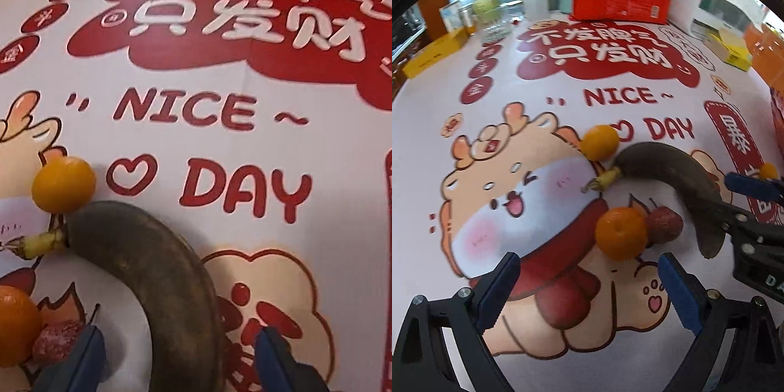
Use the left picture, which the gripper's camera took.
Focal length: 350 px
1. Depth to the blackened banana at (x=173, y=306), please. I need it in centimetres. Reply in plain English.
Somewhere near 12.9 centimetres.
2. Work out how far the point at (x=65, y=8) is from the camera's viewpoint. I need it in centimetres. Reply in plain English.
That's 32.9 centimetres.
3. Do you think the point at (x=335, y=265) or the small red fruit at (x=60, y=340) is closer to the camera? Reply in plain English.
The small red fruit at (x=60, y=340) is nearer.
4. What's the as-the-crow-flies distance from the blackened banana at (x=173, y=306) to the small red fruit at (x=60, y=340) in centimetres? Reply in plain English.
About 5.0 centimetres, straight-line.
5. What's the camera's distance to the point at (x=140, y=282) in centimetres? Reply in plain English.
13.9 centimetres or so.
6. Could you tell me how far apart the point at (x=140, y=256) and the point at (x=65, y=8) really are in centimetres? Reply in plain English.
roughly 32.9 centimetres
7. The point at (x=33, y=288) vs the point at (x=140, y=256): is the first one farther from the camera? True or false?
True.
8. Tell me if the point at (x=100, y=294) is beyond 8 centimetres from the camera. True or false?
True.
